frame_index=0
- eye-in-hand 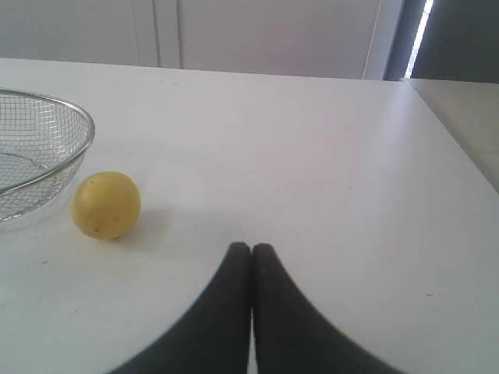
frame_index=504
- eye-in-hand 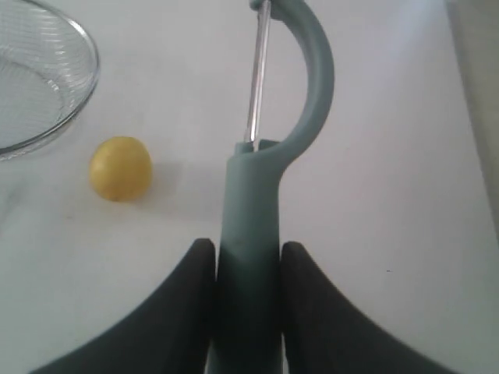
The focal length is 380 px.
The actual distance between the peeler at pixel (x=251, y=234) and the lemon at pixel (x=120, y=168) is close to 25.8 cm.
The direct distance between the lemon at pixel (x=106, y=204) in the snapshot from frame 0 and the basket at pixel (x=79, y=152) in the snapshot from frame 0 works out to 9.1 cm.
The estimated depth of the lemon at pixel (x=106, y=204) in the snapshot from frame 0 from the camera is 32.0 cm.
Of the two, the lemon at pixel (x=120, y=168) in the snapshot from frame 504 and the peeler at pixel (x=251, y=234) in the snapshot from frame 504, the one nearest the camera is the peeler.
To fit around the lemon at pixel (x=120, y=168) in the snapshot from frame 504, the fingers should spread 5.6 cm.
